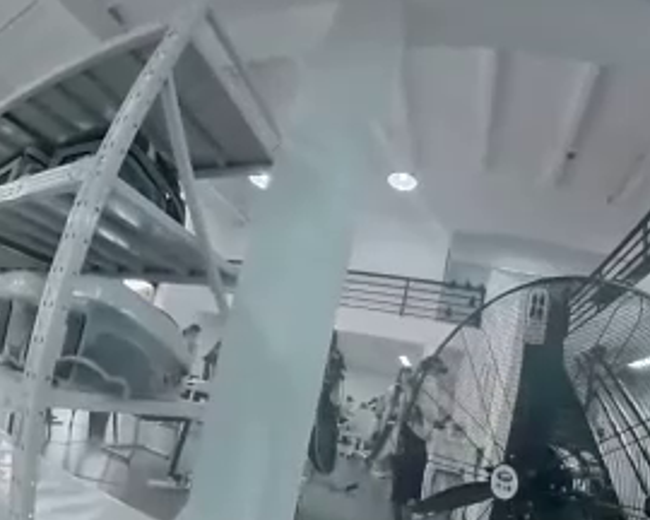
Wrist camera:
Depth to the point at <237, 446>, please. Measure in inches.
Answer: Somewhere near 31.9 inches.
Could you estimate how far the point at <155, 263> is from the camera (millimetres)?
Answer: 1248 millimetres.
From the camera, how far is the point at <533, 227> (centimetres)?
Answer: About 582.7 centimetres.
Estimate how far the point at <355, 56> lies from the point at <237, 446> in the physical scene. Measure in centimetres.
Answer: Estimated: 130.5 centimetres.
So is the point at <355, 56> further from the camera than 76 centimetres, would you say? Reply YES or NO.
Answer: YES
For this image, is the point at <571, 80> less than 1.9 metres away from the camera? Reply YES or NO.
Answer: NO
